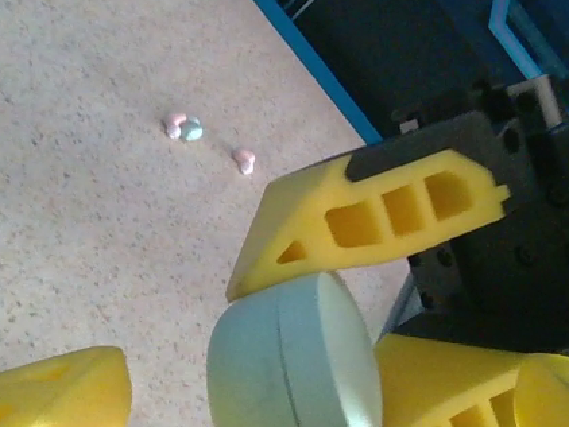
Q1. I'd like to know the distance between the pale case near <287, 396> and the spot at pixel <402, 334>.
A1. I'd say 8.0 cm.

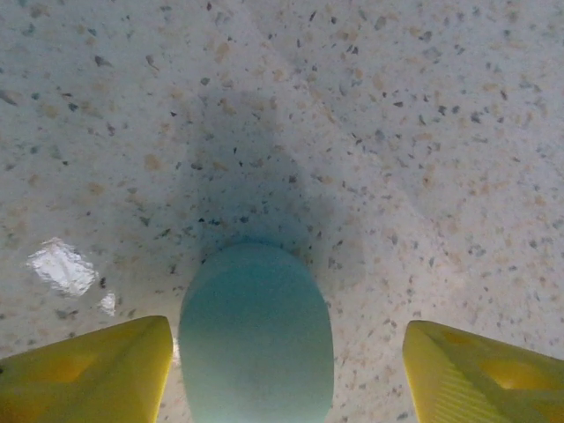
Q2. I'd like to know the distance between the mint case near <256, 352> and the spot at pixel <47, 353>.
A2. I'd say 4.5 cm.

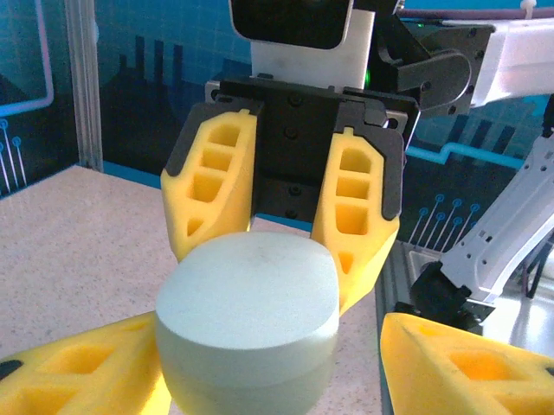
Q3. I'd like to know the distance between the case near <247, 306> and the spot at pixel <128, 171>.
A3. I'd say 85.7 cm.

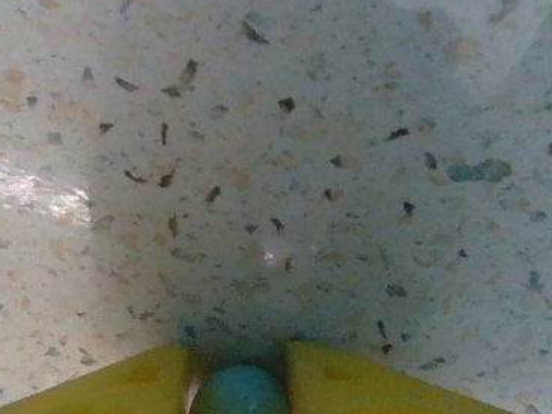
Q4. I'd like to know the distance between the spot at pixel <14, 313> and the spot at pixel <456, 213>.
A4. I'd say 6.7 cm.

